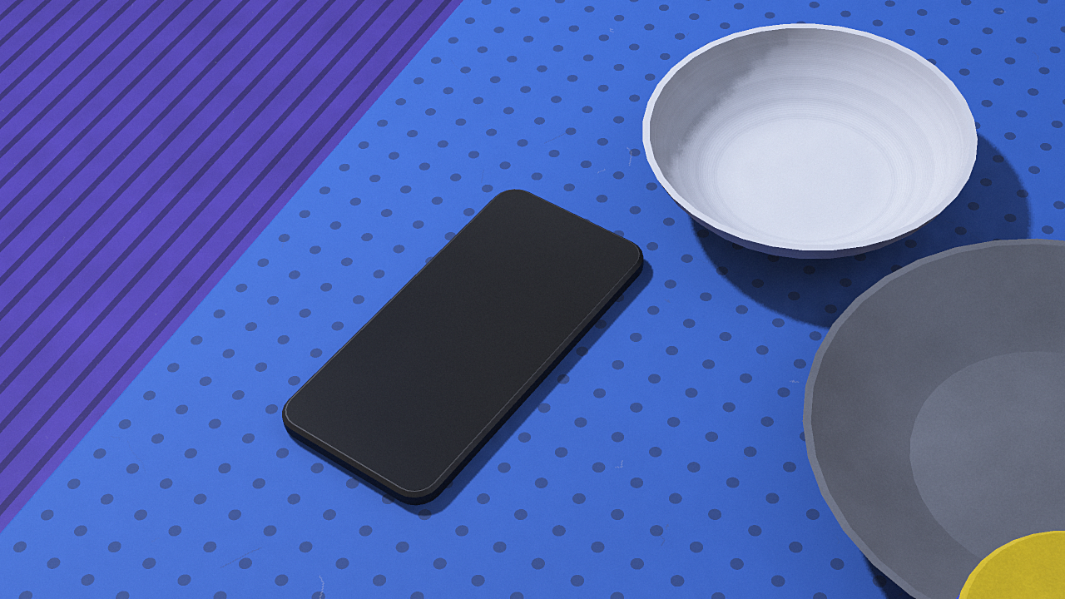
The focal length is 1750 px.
How far off is the phone at (462, 345) from whoever took this picture? In metres, please. Digits only.
0.690
Where along the depth axis is the point at (897, 271), counting from the camera? In metres, please. Digits only.
0.682
Based on this photo, what's the distance between the phone at (462, 345) and the bowl at (809, 140)? In metres, please. Digits only.
0.188
The bowl at (809, 140) is how far from the camera? In metres, please. Digits only.
0.763
Which object, the point at (381, 55) or the point at (1056, 149), has more distance to the camera?
point at (381, 55)
what is distance of the point at (940, 417) to the camera
In metres, please. Digits only.
0.659
How far would I have to move to get from the point at (386, 498) to the point at (381, 55) in a straight line? In metres, please. Digits only.
1.168
Please give distance of the point at (1056, 149) from the point at (906, 22). In metres, please. Digits only.
0.103
